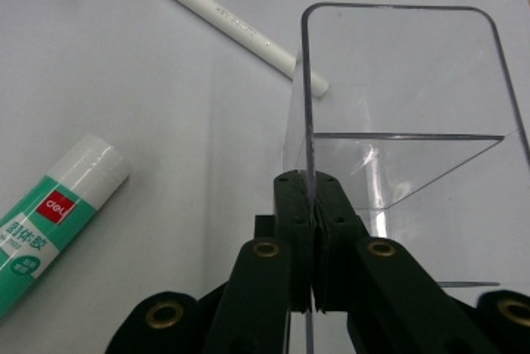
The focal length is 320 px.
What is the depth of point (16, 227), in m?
0.121
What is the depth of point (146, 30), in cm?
19.2
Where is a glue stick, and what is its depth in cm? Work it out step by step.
Position in the image: (37, 236)
Edges: (3, 218), (51, 262)
Apparent span = √((51 − 3)² + (262 − 218)²) = 65 px
Actual span ≈ 2.4 cm
Depth = focal length × actual span / apparent span = 320 × 2.4 / 65 = 11.8 cm
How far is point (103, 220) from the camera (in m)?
0.154
